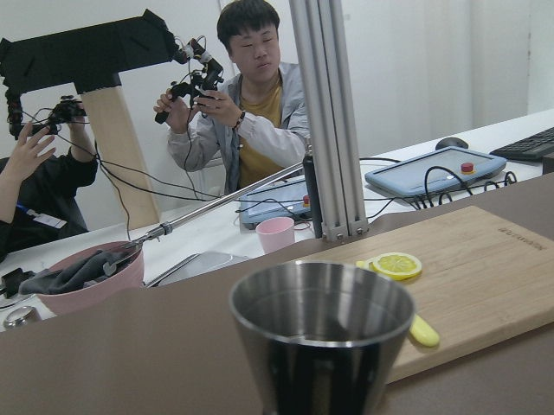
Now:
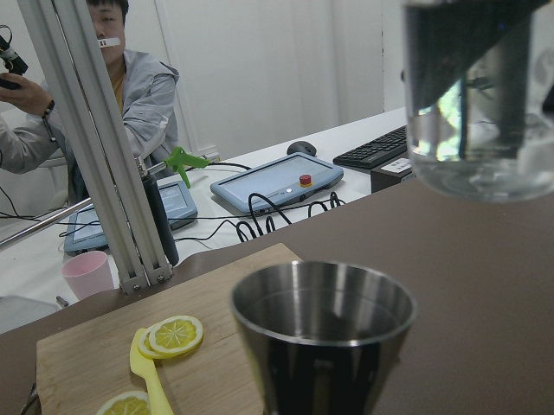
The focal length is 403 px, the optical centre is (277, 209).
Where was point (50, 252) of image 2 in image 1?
[227, 225]
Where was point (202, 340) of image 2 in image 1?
[422, 270]
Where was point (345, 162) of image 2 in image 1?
[505, 154]
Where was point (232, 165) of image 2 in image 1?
[379, 159]
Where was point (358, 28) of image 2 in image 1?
[500, 31]
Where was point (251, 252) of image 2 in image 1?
[443, 212]
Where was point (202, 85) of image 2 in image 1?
hidden
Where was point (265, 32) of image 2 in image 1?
[396, 43]
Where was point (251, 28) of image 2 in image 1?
[383, 39]
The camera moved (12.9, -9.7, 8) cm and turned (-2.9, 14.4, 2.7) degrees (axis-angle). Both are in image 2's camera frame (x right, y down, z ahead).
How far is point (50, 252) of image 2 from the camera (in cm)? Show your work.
In image 1: (227, 225)
Lens distortion: small
Without the rotation = (227, 225) rotated by (2.9, -14.4, -2.7) degrees = (119, 210)
Parallax in x = 119 - 50 = 69 px
Pixels from centre = 119 - 277 = -158 px
Depth = (focal length × move right - pixels from centre × move ahead) / parallax = (403 × 12.9 - (-158) × 8) / 69 = (5198.7 - (-1264)) / 69 = 6462.7 / 69 = 93.7 cm
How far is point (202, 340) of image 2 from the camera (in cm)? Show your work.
In image 1: (422, 270)
Lens distortion: small
Without the rotation = (422, 270) rotated by (2.9, -14.4, -2.7) degrees = (317, 242)
Parallax in x = 317 - 202 = 115 px
Pixels from centre = 317 - 277 = 40 px
Depth = (focal length × move right - pixels from centre × move ahead) / parallax = (403 × 12.9 - 40 × 8) / 115 = (5198.7 - 320) / 115 = 4878.7 / 115 = 42.4 cm
